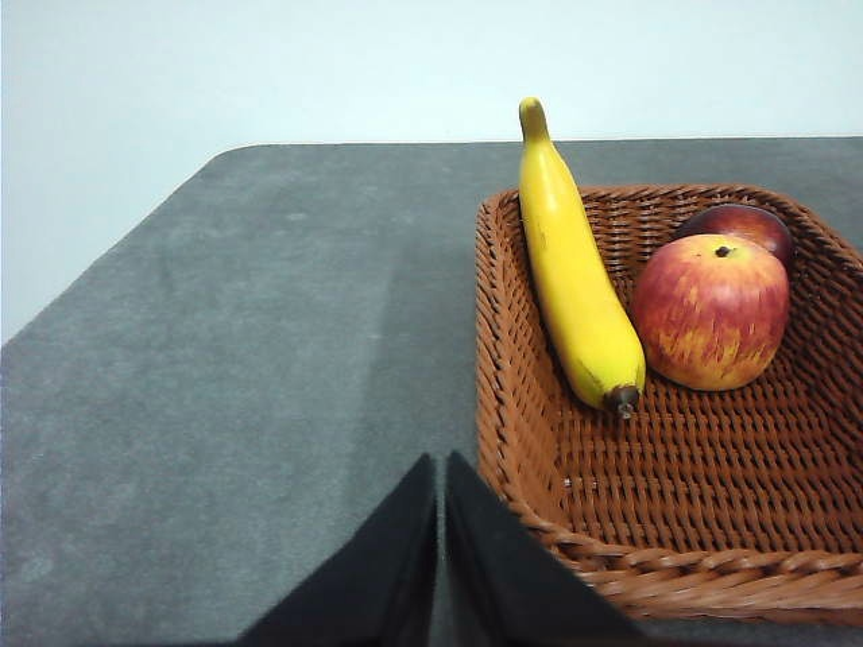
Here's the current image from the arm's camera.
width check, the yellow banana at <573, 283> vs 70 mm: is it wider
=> No
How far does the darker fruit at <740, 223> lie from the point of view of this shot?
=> 328 mm
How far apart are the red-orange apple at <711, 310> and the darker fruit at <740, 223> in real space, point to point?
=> 82 mm
